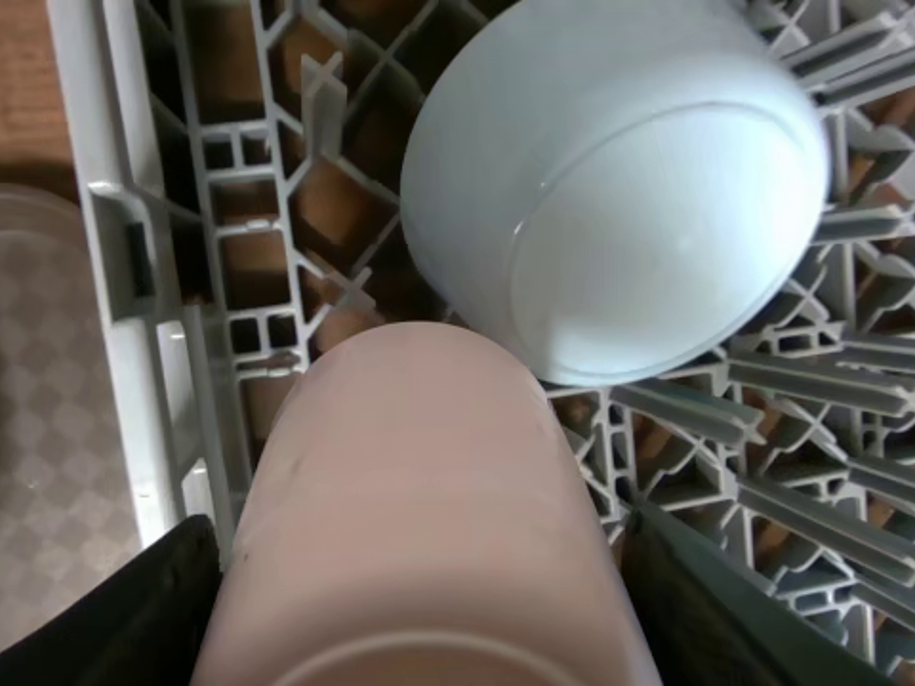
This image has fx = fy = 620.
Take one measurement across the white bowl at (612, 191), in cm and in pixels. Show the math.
Physical span ≈ 10.6 cm
Edge pixels: (475, 40), (750, 315)
Span in pixels = √((750 − 475)² + (315 − 40)²) = 389 px
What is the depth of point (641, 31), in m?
0.141
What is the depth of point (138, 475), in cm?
14.4
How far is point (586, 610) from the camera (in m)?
0.068
